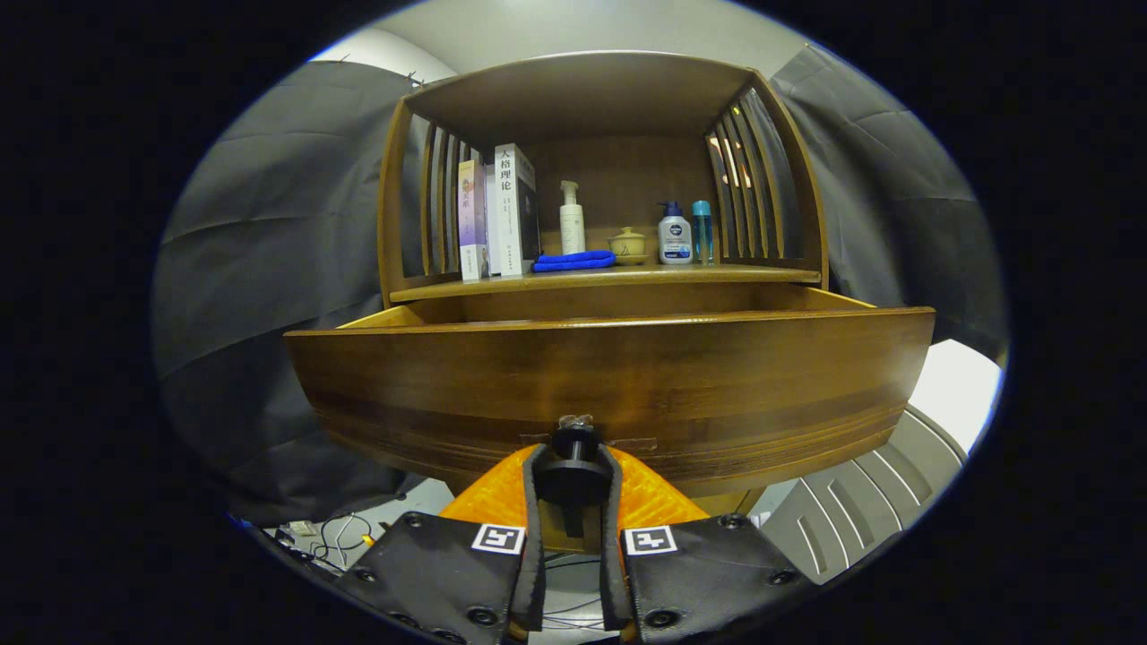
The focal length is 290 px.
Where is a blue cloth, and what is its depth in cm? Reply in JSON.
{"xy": [551, 262], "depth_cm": 46.4}
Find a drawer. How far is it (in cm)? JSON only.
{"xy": [742, 382], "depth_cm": 13.1}
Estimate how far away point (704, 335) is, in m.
0.126
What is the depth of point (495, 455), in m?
0.156
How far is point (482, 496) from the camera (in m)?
0.089
